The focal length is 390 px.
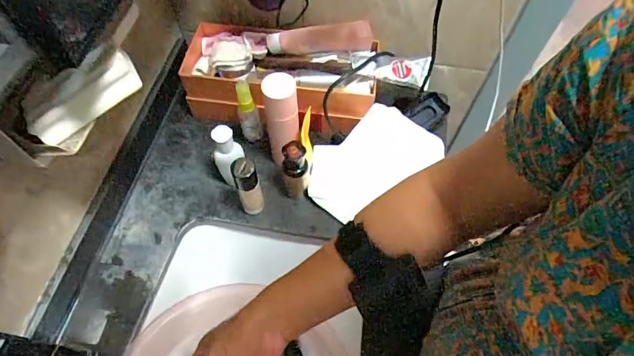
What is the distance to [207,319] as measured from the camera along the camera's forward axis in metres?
0.555

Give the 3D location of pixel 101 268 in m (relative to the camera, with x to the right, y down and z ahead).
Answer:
(-0.315, 0.132, 0.574)

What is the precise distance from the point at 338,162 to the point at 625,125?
455 mm

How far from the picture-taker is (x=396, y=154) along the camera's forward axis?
63.7 cm

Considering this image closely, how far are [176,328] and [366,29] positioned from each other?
530 millimetres

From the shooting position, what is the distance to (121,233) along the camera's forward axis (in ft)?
1.970

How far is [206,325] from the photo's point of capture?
55.6cm

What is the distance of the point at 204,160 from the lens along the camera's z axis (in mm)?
684

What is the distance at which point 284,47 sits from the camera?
661 mm

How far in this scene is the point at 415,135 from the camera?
2.042ft

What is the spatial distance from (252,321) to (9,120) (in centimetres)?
30.7

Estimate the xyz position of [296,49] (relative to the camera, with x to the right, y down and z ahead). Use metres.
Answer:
(-0.034, -0.218, 0.665)

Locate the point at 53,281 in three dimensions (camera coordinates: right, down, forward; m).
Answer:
(-0.343, 0.135, 0.512)

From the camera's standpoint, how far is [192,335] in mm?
552

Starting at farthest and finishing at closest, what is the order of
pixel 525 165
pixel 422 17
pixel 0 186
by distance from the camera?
pixel 422 17, pixel 0 186, pixel 525 165

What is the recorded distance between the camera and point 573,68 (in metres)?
0.232

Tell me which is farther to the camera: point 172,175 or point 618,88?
point 172,175

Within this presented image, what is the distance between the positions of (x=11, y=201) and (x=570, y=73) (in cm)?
54.1

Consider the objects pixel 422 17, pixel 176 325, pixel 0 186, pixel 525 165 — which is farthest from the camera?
pixel 422 17

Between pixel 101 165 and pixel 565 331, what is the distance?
0.631 m

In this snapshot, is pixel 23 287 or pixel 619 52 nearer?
pixel 619 52

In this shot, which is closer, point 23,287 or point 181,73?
point 23,287

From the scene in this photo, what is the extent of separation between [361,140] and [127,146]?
0.384m
